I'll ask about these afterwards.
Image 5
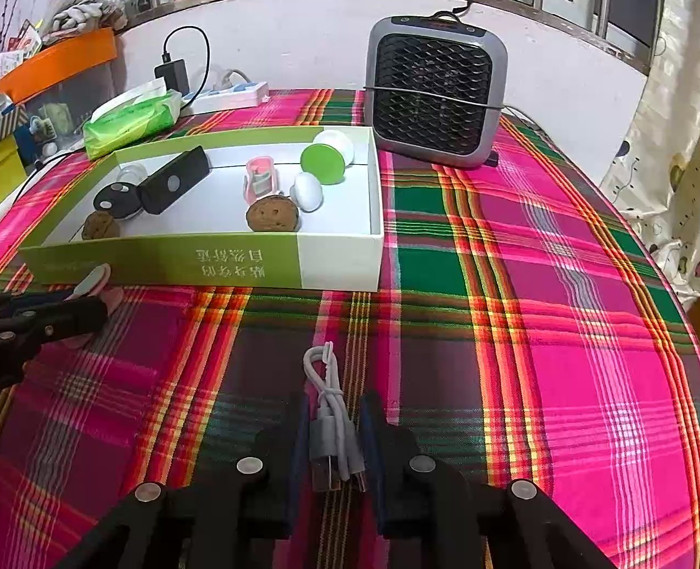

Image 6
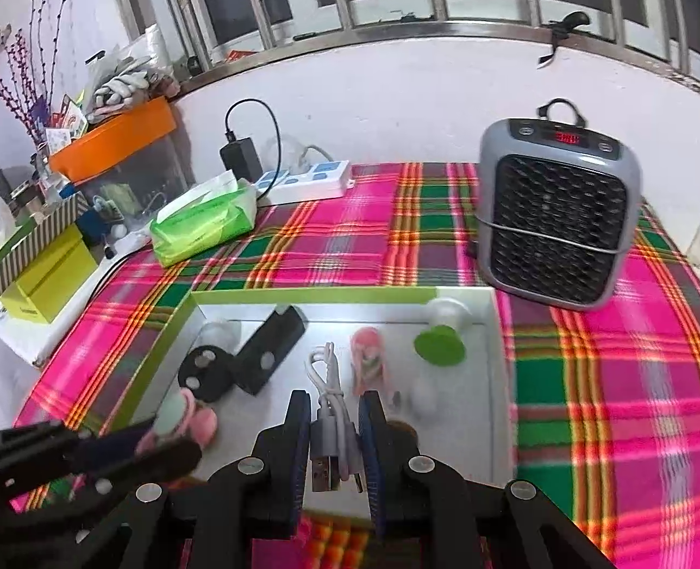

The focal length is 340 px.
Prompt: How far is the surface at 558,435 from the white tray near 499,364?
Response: Around 0.060 meters.

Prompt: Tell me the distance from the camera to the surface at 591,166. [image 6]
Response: Looks like 0.151 meters.

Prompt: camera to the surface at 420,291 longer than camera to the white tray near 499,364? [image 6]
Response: yes

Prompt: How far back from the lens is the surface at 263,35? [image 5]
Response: About 0.458 meters.

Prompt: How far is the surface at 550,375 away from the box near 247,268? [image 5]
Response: My estimate is 0.156 meters.

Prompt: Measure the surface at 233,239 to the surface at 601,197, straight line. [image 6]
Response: 0.382 meters or so.

